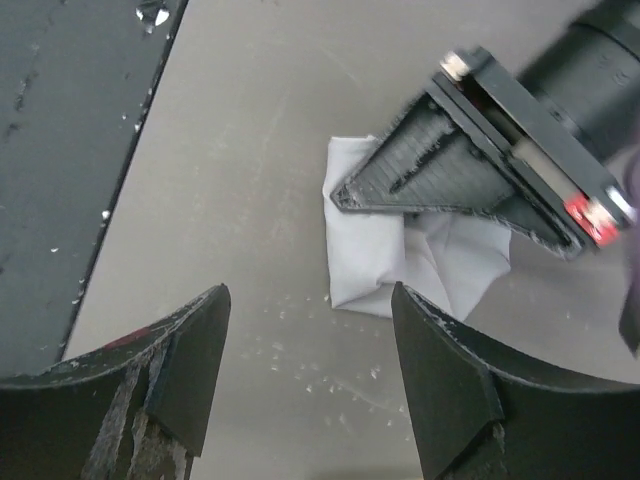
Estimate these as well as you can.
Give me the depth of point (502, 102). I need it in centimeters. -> 15.4 centimeters.
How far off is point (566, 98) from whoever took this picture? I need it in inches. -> 6.1 inches.
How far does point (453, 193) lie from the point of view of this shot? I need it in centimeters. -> 19.0 centimeters.
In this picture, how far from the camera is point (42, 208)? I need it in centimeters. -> 21.4 centimeters.
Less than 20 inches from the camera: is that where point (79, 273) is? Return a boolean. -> True
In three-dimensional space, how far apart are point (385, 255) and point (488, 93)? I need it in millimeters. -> 102 millimeters.
